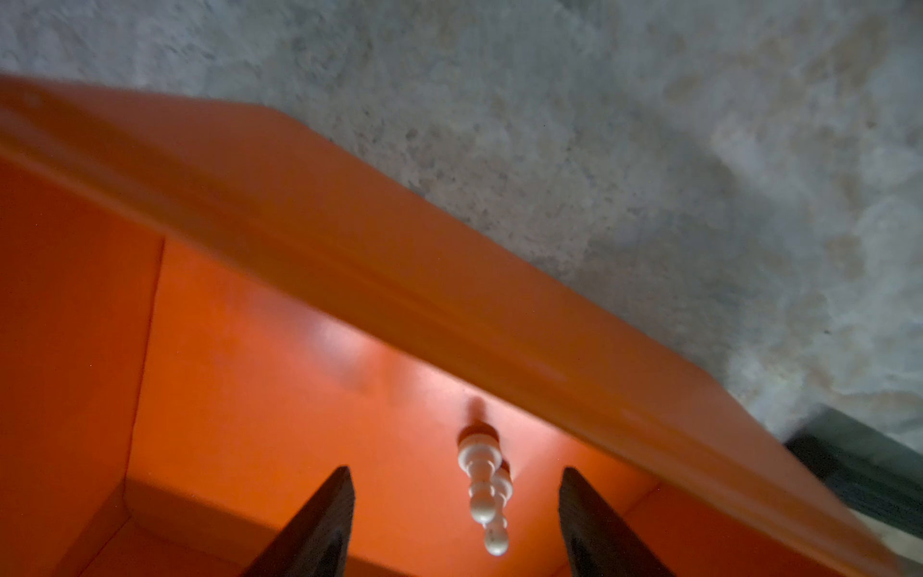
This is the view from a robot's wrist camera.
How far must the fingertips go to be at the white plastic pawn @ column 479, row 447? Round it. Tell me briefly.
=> Approximately 2 centimeters.
